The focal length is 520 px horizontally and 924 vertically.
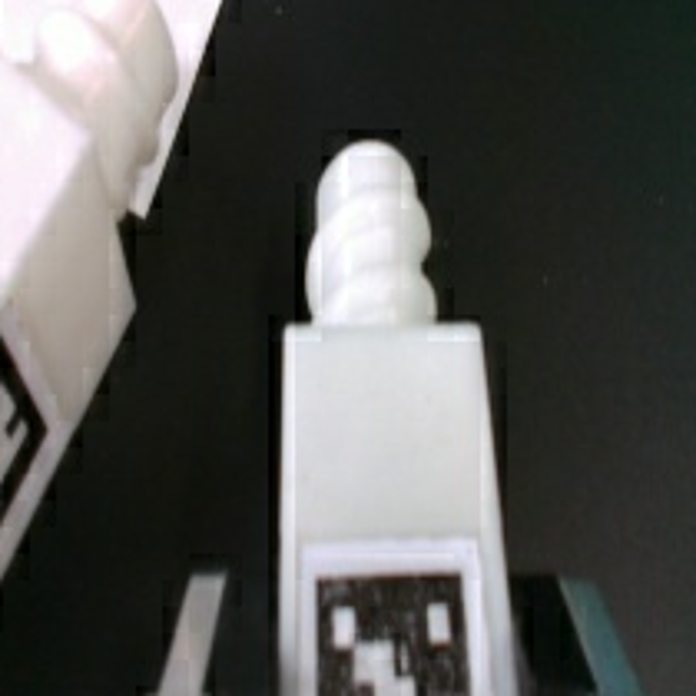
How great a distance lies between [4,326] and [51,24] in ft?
0.115

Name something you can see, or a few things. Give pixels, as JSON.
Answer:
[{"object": "leg", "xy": [392, 435]}]

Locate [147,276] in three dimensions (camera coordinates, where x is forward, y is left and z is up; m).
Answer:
(0.112, 0.043, 0.009)

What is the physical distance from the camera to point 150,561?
0.096 meters

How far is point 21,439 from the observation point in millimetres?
87

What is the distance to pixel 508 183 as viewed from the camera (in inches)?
5.21

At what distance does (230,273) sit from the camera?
115 mm

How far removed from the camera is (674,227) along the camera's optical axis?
0.445 ft

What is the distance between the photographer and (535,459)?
112 mm

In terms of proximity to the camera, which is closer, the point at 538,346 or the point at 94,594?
the point at 94,594

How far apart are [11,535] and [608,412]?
0.120 metres

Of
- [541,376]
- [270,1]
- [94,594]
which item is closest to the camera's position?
[94,594]

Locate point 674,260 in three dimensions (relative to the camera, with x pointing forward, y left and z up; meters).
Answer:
(0.133, -0.083, 0.013)

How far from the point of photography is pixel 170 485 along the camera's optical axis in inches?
3.96

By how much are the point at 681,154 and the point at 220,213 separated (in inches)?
4.88

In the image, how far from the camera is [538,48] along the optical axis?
0.148 meters

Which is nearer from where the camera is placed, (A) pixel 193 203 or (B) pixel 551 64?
(A) pixel 193 203
